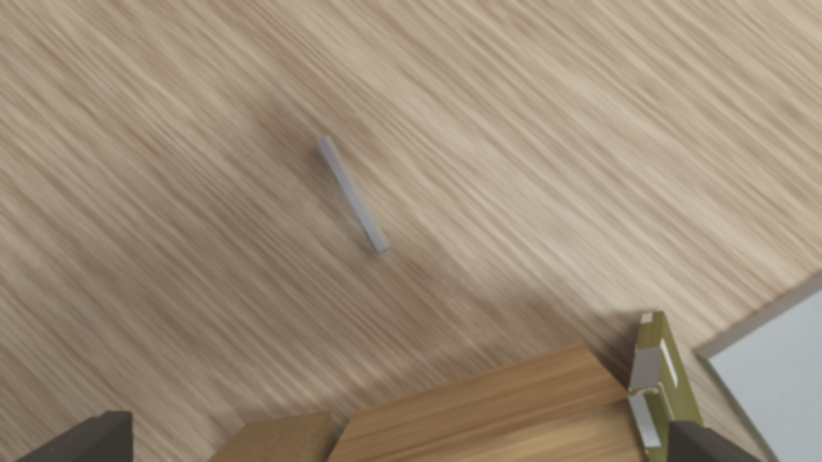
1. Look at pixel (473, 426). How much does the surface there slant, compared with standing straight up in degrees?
0
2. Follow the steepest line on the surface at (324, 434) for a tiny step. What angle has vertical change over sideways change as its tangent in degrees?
90
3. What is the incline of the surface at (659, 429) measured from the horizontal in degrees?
22
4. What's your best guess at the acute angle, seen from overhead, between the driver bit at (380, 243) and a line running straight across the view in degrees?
61
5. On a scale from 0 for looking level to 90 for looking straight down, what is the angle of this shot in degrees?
84
